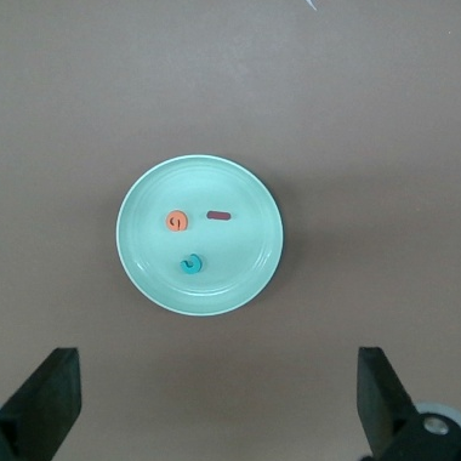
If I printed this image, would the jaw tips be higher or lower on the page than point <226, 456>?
higher
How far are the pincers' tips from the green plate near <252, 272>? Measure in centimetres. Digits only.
41.8
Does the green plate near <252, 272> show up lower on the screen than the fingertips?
no
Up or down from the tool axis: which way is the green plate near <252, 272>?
down
